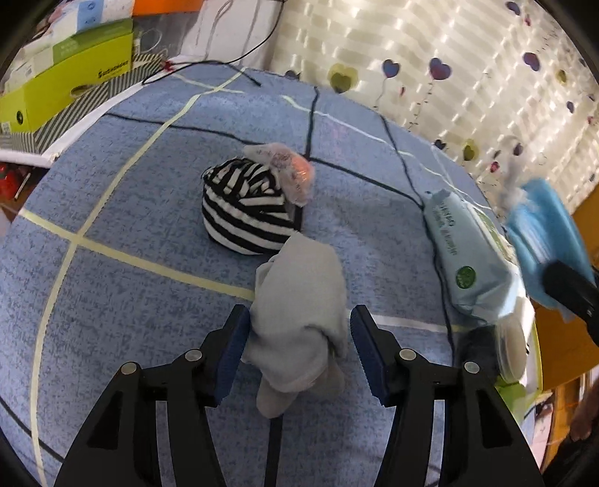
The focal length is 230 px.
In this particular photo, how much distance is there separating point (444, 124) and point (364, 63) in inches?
11.61

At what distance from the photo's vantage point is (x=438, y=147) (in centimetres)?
53.6

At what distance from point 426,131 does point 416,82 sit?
0.155 meters

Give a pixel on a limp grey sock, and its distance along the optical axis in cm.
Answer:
(300,318), 10.1 cm

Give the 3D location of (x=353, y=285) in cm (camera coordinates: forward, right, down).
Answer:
(16.9, 4.3, 2.6)

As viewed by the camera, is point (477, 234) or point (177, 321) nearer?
point (177, 321)

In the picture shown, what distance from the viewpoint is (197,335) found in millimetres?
116

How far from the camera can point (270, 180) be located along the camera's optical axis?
15.9 centimetres

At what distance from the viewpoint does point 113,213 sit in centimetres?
13.0

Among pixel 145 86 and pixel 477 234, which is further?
pixel 145 86

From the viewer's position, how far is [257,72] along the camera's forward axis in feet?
1.203

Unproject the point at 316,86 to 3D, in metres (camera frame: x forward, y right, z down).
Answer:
(0.407, 0.042, -0.358)

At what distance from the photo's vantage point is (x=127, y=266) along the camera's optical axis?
118 mm

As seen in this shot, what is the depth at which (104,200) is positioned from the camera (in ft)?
0.429

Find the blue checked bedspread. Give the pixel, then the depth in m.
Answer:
[131,300], 0.110 m

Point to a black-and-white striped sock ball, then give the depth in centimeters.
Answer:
(243, 210), 13.8 centimeters

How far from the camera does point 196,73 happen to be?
0.961ft

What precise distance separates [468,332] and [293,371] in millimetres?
208

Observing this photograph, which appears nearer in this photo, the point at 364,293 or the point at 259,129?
the point at 364,293

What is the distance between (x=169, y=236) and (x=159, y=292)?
0.132 ft
